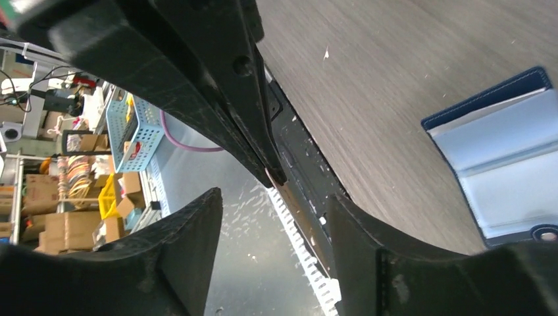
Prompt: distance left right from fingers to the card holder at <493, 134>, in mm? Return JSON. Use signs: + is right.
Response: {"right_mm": 205}

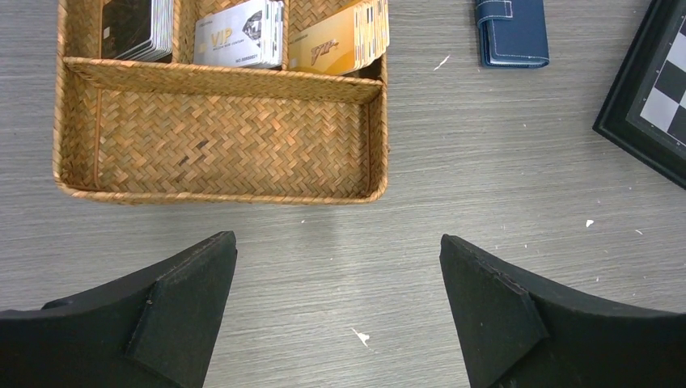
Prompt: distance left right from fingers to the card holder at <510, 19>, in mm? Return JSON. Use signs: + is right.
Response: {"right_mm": 178}

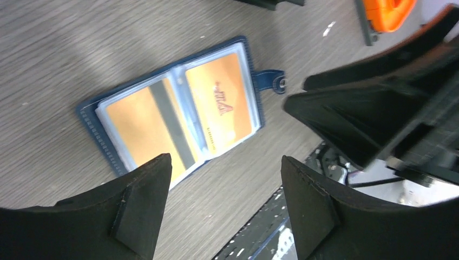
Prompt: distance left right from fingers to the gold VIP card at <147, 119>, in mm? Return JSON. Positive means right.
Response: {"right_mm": -61}

